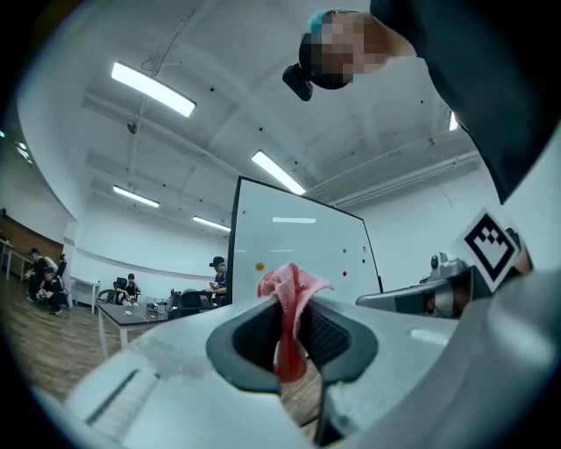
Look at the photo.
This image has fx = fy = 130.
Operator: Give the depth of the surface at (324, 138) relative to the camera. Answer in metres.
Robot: About 2.44 m.
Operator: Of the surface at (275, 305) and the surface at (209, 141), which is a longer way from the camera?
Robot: The surface at (209, 141) is further.
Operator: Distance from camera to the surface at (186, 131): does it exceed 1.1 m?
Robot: Yes.
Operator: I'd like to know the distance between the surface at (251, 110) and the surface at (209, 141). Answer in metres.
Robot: ~1.07 m
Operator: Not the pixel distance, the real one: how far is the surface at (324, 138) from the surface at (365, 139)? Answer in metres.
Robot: It comes to 0.98 m.
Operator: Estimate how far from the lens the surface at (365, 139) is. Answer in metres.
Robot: About 2.39 m from the camera.
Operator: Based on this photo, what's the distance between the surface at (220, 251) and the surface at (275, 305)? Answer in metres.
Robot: It comes to 5.14 m.
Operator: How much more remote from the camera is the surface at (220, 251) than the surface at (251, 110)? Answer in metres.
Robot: 2.74 m behind.
